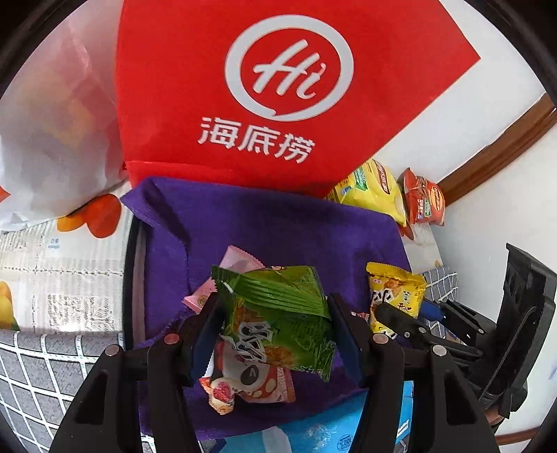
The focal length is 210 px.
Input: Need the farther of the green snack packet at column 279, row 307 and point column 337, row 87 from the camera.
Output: point column 337, row 87
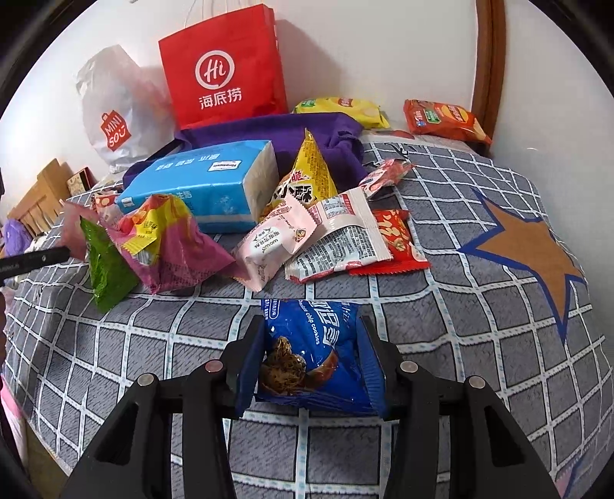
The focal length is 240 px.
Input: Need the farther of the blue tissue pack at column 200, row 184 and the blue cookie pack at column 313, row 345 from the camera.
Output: the blue tissue pack
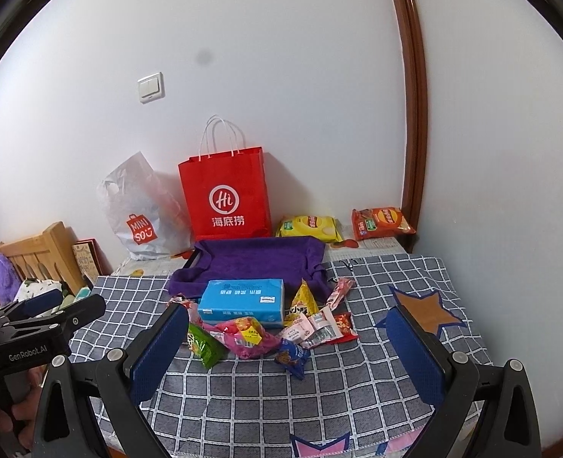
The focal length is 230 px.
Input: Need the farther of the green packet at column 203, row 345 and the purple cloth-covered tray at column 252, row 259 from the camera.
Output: the purple cloth-covered tray
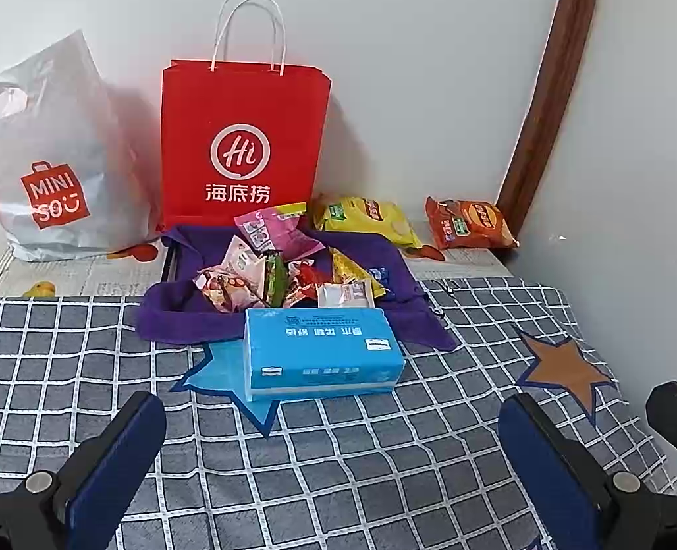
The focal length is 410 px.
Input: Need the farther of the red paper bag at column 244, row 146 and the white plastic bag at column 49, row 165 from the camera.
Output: the red paper bag
